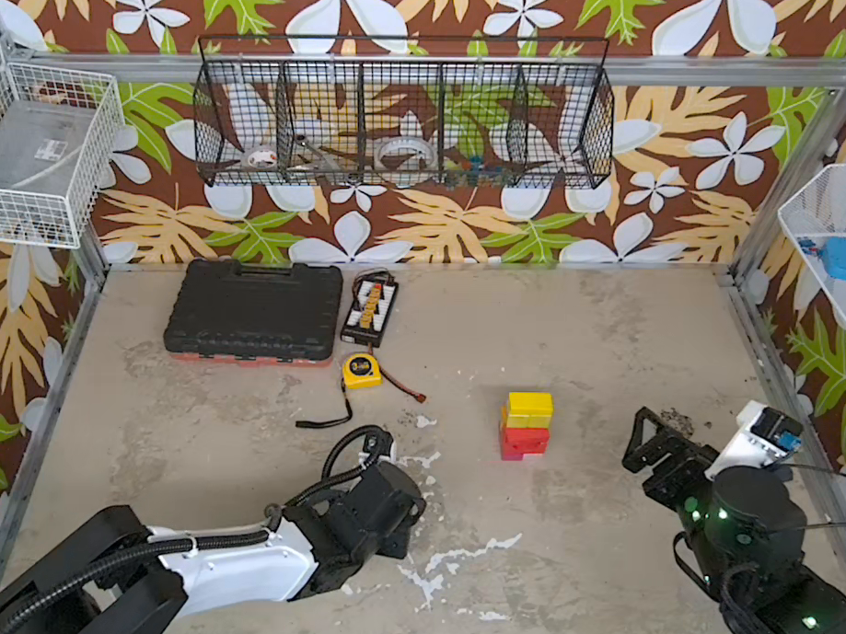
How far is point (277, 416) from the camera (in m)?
1.035
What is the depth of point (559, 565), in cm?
88.9
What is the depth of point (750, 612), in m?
0.560
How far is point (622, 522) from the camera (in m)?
0.934
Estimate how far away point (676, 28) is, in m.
0.920
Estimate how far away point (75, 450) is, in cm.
101.9
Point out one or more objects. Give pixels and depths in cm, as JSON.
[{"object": "white wire basket", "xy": [20, 152], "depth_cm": 86.9}, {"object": "black tool case", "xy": [234, 312], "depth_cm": 110.5}, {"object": "black wire basket", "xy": [363, 109], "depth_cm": 98.6}, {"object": "yellow tape measure", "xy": [363, 371], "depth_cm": 106.1}, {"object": "blue object in basket", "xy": [845, 257], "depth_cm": 87.8}]
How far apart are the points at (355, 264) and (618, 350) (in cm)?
49.3
